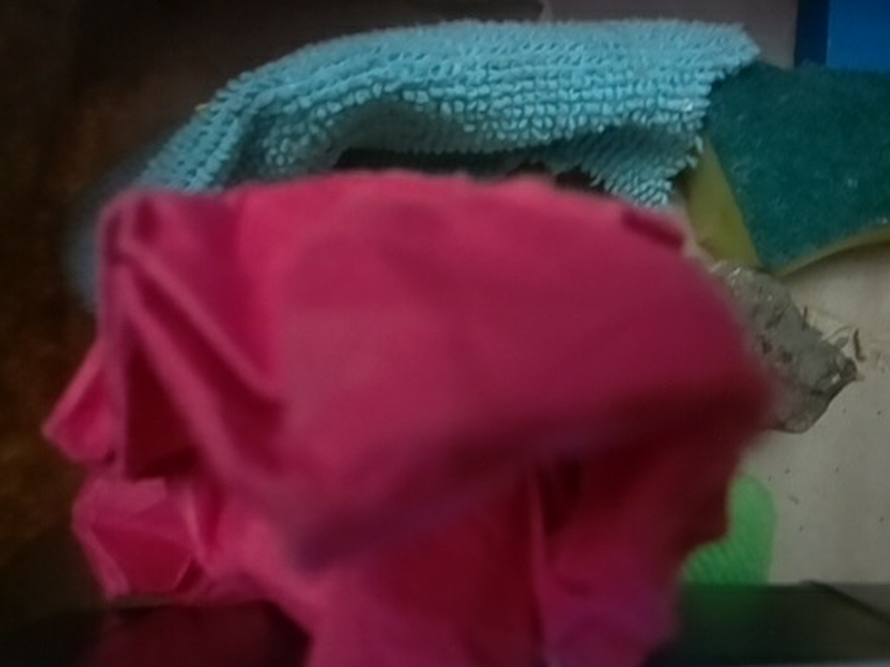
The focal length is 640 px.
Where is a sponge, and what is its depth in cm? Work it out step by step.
Location: (825, 160)
Endpoints: (845, 249), (851, 72)
Apparent span = √((851 − 845)² + (249 − 72)²) = 177 px
Real span ≈ 3.4 cm
Distance from the camera = focal length × real span / apparent span = 640 × 3.4 / 177 = 12.3 cm
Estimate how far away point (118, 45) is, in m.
0.140
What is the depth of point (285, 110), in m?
0.104
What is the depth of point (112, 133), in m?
0.141
